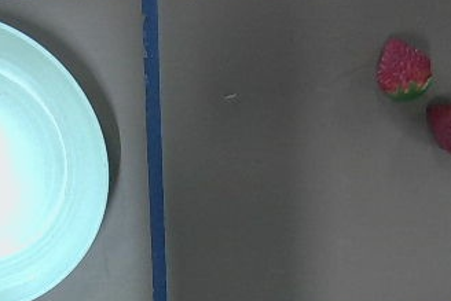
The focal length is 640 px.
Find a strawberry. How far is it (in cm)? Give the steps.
Pixel: (403, 74)
Endpoints: (390, 97), (415, 48)
Size in the image = sqrt((415 - 390)^2 + (97 - 48)^2) = 55 px
Real size: about 3.2 cm
Depth = focal length * real size / size in the image = 640 * 3.2 / 55 = 37.2 cm
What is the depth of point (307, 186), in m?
0.44
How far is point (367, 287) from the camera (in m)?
0.46
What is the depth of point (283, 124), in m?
0.42
